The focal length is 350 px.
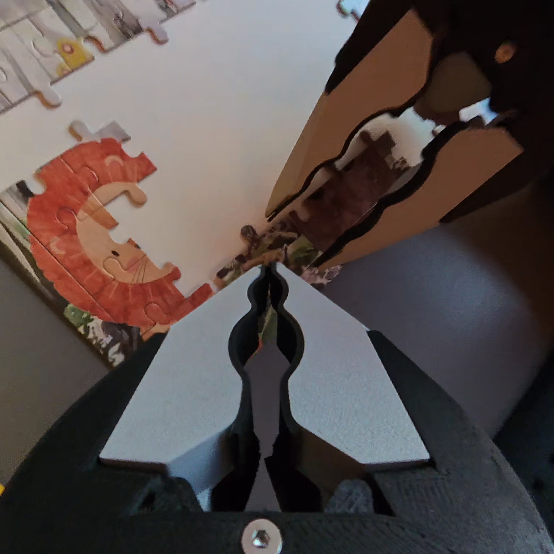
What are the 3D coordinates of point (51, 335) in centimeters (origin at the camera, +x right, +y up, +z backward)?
(-10.7, -2.9, -16.3)

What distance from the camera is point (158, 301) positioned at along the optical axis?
0.180 metres

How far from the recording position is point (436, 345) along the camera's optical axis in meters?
0.230

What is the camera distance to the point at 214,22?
21.1 cm

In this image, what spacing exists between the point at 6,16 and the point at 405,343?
277 mm

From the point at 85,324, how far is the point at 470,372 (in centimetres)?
24.0

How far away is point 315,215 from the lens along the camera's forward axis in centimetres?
21.5

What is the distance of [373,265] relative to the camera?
223mm

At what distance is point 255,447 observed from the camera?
0.185 m

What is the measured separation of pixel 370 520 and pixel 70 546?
44 millimetres

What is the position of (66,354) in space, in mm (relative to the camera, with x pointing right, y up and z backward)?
(-101, -38, -164)

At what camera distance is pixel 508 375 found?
0.245 m

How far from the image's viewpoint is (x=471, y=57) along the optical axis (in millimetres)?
140

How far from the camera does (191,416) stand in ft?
0.233

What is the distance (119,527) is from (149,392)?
0.098ft

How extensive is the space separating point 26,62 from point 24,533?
0.682 ft

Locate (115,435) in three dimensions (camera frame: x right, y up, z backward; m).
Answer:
(-0.032, -0.032, -0.067)
